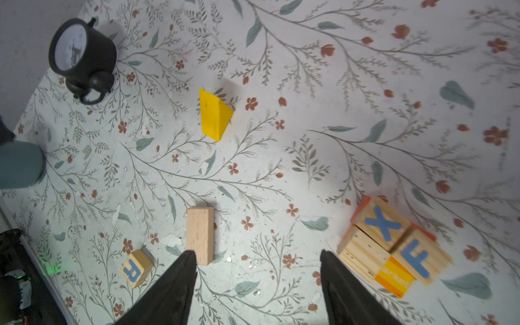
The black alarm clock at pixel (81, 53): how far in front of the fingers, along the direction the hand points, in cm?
26.1 cm forward.
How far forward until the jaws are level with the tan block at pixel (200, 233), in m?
Looks like 0.091 m.
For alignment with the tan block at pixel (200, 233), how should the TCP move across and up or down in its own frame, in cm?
In the gripper's frame, pointing the fingers straight at the tan block at pixel (200, 233) calls for a shift of 6.6 cm left and 8.1 cm down.
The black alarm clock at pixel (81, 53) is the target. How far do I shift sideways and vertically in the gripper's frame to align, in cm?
To line the gripper up with the black alarm clock at pixel (81, 53) in its own frame, it should move 27.1 cm left and 9.7 cm up.
